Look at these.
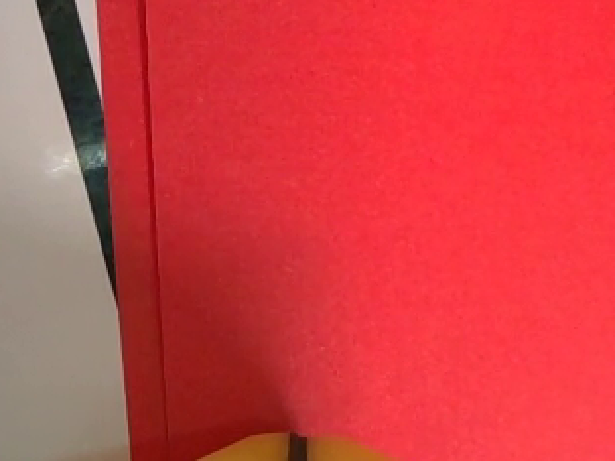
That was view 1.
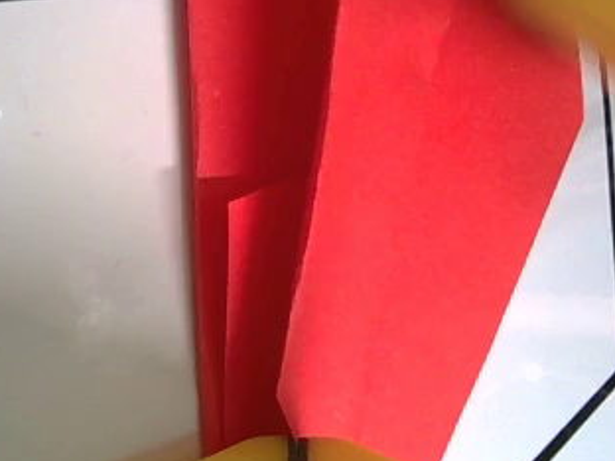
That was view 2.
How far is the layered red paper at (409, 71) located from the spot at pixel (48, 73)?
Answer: 2.1 inches.
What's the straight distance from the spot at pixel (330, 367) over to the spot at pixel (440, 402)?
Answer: 1.3 inches.
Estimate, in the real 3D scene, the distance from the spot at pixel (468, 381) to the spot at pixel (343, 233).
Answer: 1.8 inches.
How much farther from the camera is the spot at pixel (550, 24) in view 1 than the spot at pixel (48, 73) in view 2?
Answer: 1.5 inches.
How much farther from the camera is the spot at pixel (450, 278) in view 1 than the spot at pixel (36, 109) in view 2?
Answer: 1.3 inches.
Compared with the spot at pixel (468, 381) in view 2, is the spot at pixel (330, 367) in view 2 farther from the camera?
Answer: No.
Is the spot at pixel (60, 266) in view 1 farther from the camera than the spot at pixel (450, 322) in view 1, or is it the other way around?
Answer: The spot at pixel (450, 322) in view 1.
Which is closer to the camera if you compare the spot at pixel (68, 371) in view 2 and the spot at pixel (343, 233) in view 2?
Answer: The spot at pixel (68, 371) in view 2.
